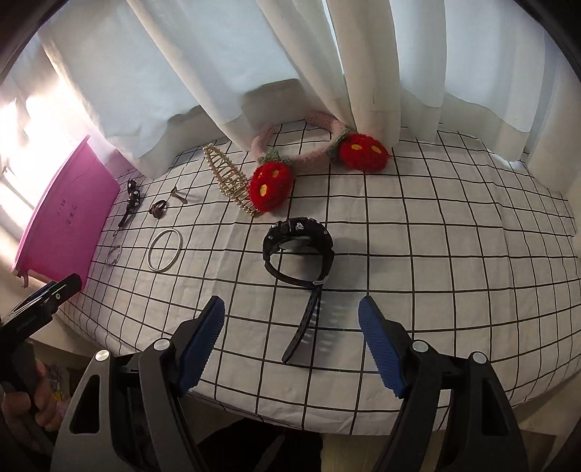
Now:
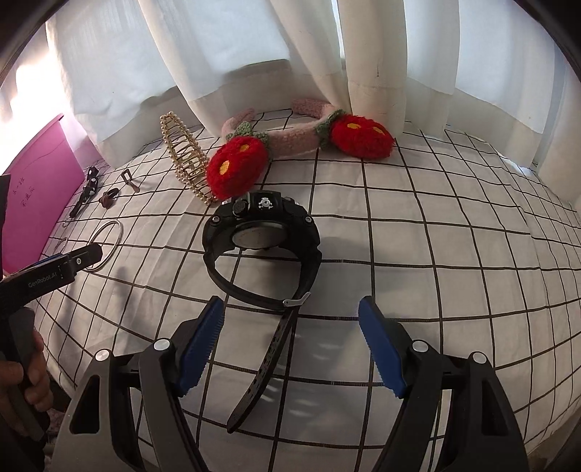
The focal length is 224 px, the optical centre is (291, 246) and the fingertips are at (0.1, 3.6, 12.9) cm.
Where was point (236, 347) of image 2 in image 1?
[285, 311]
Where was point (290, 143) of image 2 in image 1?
[308, 164]
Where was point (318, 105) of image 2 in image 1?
[327, 121]
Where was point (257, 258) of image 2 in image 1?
[293, 254]
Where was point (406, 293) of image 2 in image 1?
[390, 274]
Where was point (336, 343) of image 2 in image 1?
[345, 306]
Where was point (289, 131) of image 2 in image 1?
[307, 155]
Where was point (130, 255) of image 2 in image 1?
[194, 256]
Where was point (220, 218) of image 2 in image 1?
[273, 237]
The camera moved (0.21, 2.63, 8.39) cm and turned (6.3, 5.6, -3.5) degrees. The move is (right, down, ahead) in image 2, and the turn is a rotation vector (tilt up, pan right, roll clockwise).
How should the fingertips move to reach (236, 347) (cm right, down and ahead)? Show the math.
In image 1: (285, 311)
Lens distortion: too large to triangulate
Estimated depth: about 12.4 cm
Right of the camera: about -3.3 cm
Down from the camera: about 6.1 cm
From the fingertips = (right, down, depth) - fingertips = (-3.3, 6.1, 12.4) - (0.1, 3.6, 12.9) = (-3.4, 2.5, -0.5) cm
Would the fingertips close on that exact spot? no
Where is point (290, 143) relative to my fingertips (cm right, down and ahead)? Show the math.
In image 1: (308, 164)
Lens distortion: small
Without the rotation = (308, 164) rotated by (-6.3, -5.6, 3.5) degrees = (290, 192)
Disparity in y = 192 - 143 = 49 px
Pixels from centre = 192 - 246 = -54 px
Depth = (focal length * move down - pixels from centre * move ahead) / disparity = (224 * 2.63 - (-54) * 8.39) / 49 = (589.12 - (-453.06)) / 49 = 1042.18 / 49 = 21.3 cm
Right of the camera: about -0.1 cm
Down from the camera: about -10.7 cm
From the fingertips = (right, down, depth) - fingertips = (-0.1, -10.7, 21.3) - (0.1, 3.6, 12.9) = (-0.2, -14.3, 8.4) cm
Would the fingertips close on that exact spot? no
